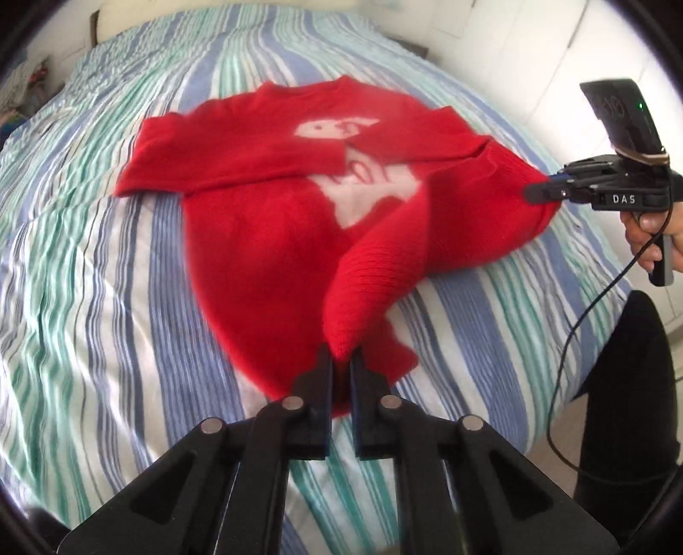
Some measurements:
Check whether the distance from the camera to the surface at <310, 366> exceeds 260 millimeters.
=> no
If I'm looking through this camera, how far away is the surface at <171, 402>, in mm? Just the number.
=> 126
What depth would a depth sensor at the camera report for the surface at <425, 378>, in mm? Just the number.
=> 164
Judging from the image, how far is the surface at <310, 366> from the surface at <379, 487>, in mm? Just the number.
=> 91
